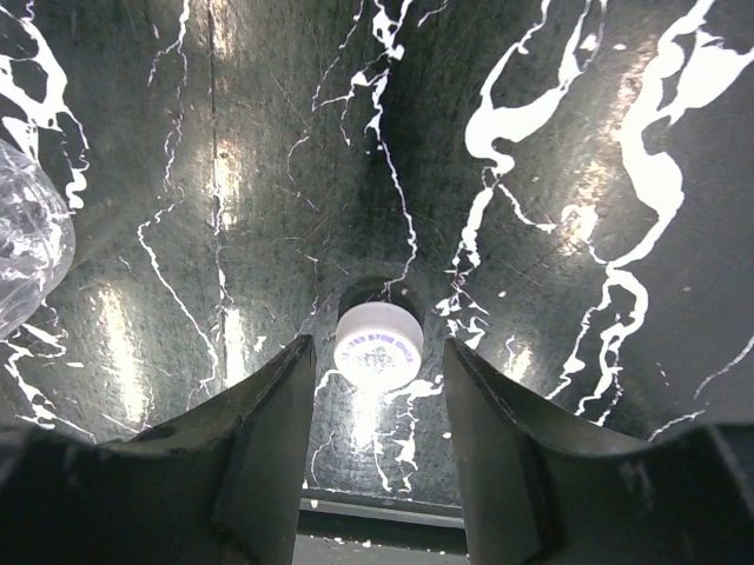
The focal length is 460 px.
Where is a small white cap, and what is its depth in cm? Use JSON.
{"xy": [378, 336], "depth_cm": 14.9}
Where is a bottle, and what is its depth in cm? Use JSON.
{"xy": [38, 240], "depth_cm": 14.8}
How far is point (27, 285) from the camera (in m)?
0.159
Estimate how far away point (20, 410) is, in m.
0.199
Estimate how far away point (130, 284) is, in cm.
15.6
